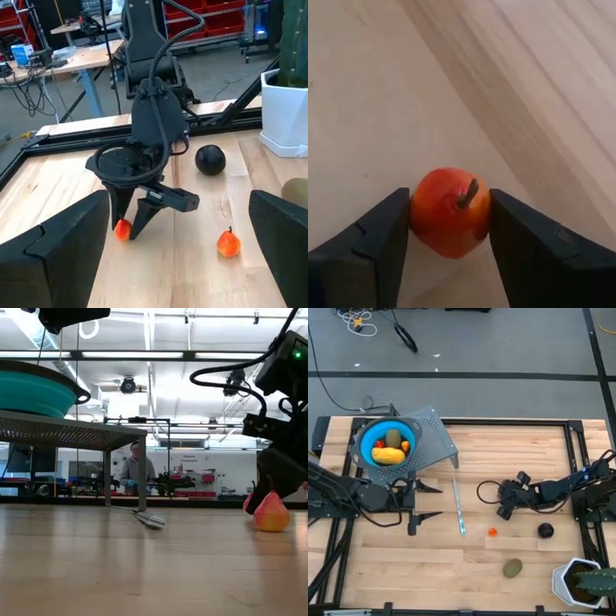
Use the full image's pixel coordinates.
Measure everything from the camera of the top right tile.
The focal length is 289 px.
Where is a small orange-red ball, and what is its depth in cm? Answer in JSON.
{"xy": [449, 213], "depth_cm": 9.0}
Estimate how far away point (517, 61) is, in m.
0.151
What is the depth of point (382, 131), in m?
0.126
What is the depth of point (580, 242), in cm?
6.5
